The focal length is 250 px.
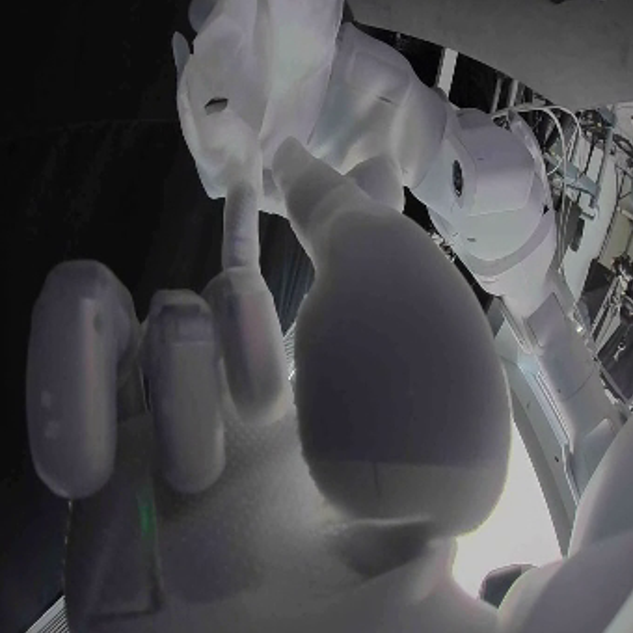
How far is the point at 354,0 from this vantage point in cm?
36.3

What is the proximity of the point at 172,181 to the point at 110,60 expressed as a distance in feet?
0.919

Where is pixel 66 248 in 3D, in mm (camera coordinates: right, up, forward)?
(-485, 87, 322)

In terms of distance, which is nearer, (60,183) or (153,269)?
(60,183)

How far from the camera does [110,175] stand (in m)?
0.359

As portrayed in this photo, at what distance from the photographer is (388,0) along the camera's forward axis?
1.100ft

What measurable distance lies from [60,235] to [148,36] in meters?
0.370

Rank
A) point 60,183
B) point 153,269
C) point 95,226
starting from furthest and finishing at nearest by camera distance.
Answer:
point 153,269 → point 95,226 → point 60,183

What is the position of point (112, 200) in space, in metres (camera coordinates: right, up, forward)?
(-0.423, 0.184, 0.384)

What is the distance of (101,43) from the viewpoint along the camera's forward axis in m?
0.217

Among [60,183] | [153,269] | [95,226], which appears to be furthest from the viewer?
[153,269]

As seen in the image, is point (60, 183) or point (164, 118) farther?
point (164, 118)

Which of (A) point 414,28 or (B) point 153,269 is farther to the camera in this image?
(B) point 153,269

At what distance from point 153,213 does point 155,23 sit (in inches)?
13.96

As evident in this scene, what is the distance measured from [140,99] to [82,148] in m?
0.148

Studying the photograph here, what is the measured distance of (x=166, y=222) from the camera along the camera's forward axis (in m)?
0.543

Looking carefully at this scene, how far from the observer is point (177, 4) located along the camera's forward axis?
297mm

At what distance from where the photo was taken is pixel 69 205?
30.1cm

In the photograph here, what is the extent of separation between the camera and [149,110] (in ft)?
1.234

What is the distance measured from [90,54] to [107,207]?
25.3 centimetres

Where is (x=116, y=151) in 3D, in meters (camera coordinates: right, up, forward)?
(-0.399, 0.256, 0.349)

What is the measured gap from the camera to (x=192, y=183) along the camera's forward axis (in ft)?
1.873

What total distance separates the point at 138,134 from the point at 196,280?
407mm
